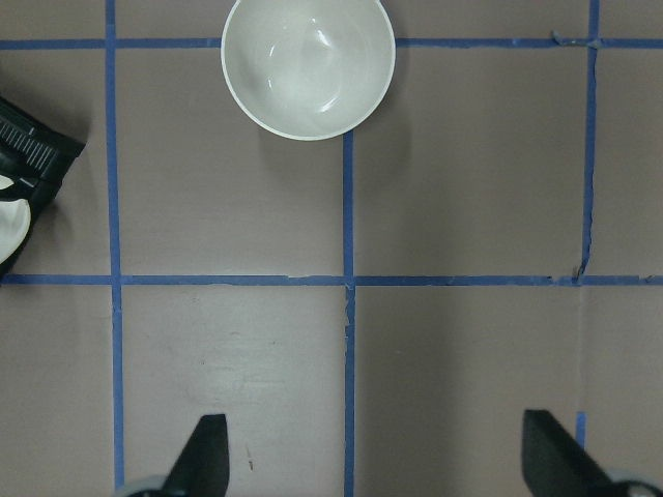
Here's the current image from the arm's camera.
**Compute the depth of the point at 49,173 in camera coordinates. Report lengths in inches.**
approx. 18.6 in

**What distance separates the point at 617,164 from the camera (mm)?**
approx. 489 mm

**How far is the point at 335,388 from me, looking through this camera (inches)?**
approx. 19.6 in

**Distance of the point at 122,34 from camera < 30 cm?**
no

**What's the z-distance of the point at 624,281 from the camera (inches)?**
approx. 19.4 in

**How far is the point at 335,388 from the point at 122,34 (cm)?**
approx. 42.0 cm

